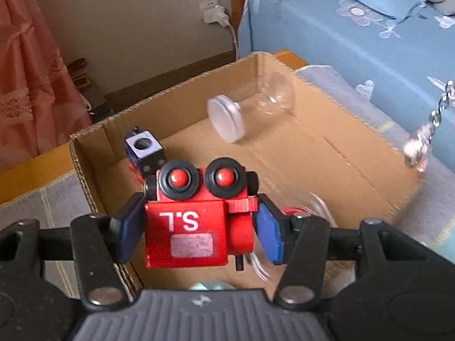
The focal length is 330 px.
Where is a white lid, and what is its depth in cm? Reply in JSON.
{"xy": [222, 110], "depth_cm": 34.6}
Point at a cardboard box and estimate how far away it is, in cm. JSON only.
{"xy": [319, 149], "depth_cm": 34.4}
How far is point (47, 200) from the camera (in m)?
0.338
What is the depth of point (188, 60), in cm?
135.6
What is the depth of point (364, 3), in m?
0.877
